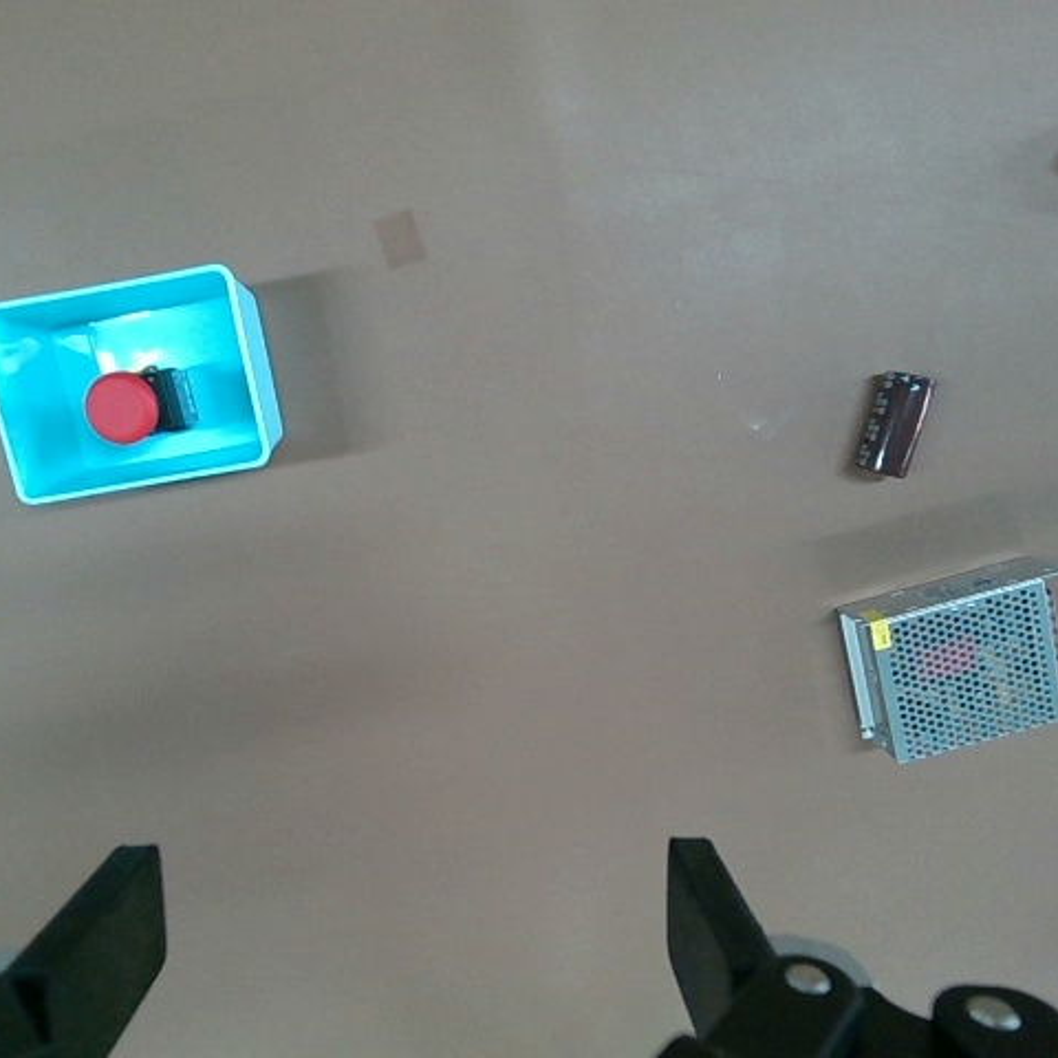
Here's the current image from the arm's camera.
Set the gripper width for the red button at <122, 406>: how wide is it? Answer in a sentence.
That'd be about 3.7 cm.

